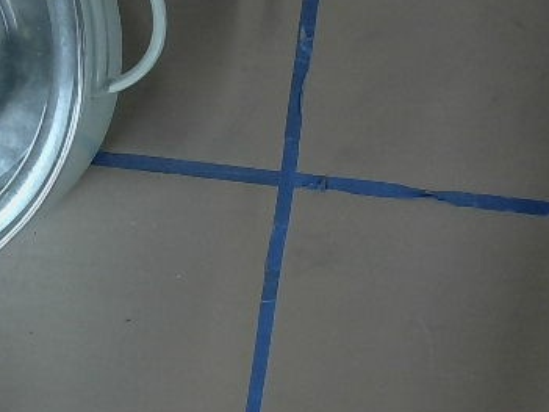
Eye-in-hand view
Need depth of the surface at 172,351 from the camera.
approx. 49.6cm
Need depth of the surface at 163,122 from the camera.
approx. 46.0cm
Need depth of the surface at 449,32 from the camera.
approx. 46.4cm
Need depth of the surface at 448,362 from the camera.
approx. 51.5cm
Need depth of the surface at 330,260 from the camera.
approx. 49.1cm
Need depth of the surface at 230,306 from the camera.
approx. 49.2cm
